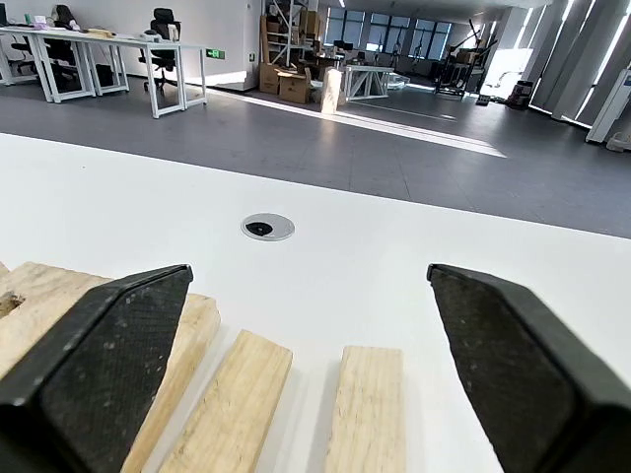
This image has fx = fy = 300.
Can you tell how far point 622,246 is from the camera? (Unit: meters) 0.388 m
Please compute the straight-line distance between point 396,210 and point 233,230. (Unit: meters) 0.217 m
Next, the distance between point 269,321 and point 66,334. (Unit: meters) 0.172 m
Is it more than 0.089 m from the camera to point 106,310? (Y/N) N
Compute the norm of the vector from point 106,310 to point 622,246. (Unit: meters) 0.554 m
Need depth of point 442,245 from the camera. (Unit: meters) 0.339 m
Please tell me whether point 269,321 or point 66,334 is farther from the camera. point 269,321
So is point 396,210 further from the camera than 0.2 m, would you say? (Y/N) Y
